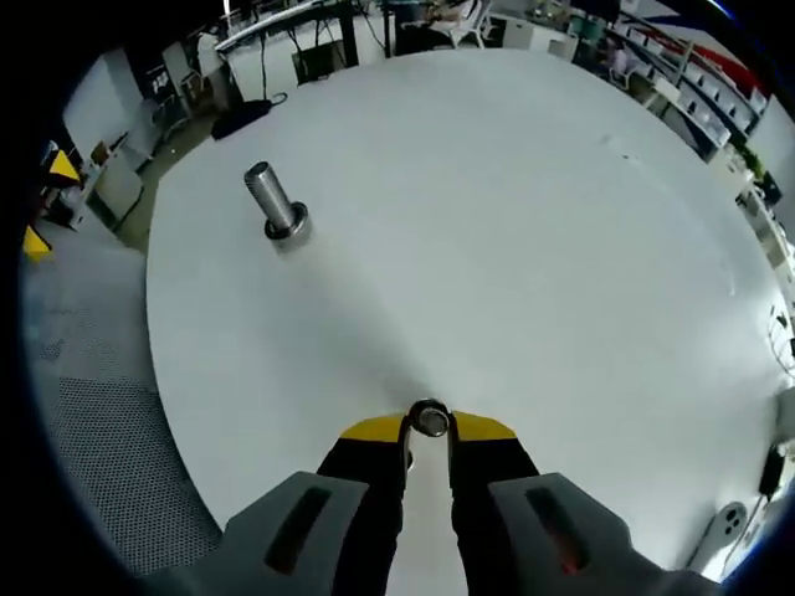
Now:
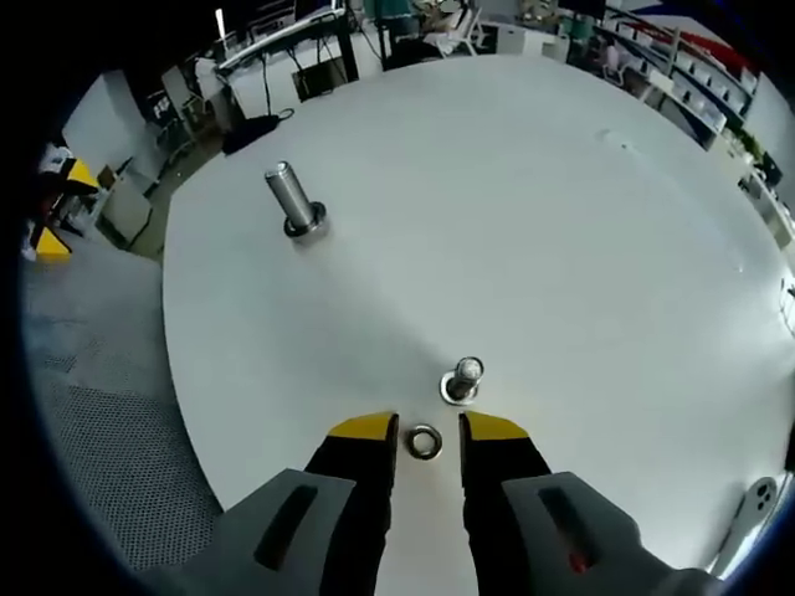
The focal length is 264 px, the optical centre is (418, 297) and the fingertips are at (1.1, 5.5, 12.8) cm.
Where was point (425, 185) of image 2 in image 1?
[415, 187]
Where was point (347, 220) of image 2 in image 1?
[330, 221]
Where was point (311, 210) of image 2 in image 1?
[292, 211]
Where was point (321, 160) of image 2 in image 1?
[308, 153]
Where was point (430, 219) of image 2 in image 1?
[417, 224]
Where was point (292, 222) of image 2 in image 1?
[273, 224]
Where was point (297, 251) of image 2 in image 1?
[278, 254]
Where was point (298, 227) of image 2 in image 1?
[279, 230]
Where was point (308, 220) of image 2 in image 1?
[289, 222]
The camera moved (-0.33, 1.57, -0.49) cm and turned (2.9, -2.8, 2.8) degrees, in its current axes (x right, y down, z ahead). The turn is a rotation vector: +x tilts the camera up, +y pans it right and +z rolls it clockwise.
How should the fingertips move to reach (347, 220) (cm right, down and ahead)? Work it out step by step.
Same point in image 1: (330, 221)
Lens distortion: small
Without the rotation = (330, 221) rotated by (-2.9, 2.8, -2.8) degrees = (342, 240)
Shift in y = 240 - 220 = 20 px
Pixels from centre = 240 - 297 = -57 px
Depth = (focal length * move down - pixels from centre * move ahead) / shift = (264 * 1.57 - (-57) * (-0.49)) / 20 = (414.48 - 27.93) / 20 = 386.55 / 20 = 19.3 cm
Right of the camera: about -5.5 cm
Down from the camera: about -6.0 cm
From the fingertips = (right, down, depth) - fingertips = (-5.5, -6.0, 19.3) - (1.1, 5.5, 12.8) = (-6.6, -11.5, 6.5) cm
Would closing now pinch that exact spot? no
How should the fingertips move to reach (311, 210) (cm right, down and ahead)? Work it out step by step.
Same point in image 1: (292, 211)
Lens distortion: large, but it has little effect on this depth
Without the rotation = (292, 211) rotated by (-2.9, 2.8, -2.8) degrees = (306, 233)
Shift in y = 233 - 210 = 23 px
Pixels from centre = 233 - 297 = -64 px
Depth = (focal length * move down - pixels from centre * move ahead) / shift = (264 * 1.57 - (-64) * (-0.49)) / 23 = (414.48 - 31.36) / 23 = 383.12 / 23 = 16.7 cm
Right of the camera: about -7.5 cm
Down from the camera: about -6.1 cm
From the fingertips = (right, down, depth) - fingertips = (-7.5, -6.1, 16.7) - (1.1, 5.5, 12.8) = (-8.6, -11.6, 3.9) cm
Would closing now pinch that exact spot? no
